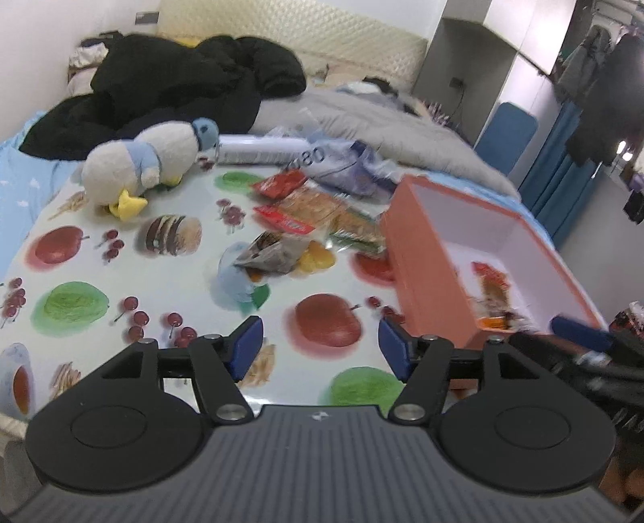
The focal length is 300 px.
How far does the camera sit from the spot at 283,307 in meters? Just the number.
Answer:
0.368
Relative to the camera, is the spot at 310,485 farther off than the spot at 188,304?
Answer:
No
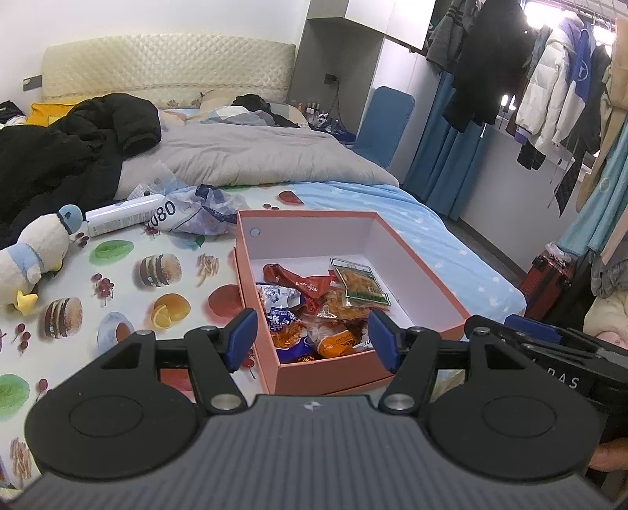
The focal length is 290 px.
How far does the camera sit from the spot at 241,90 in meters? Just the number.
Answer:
1.828
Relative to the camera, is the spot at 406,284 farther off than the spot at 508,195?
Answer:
No
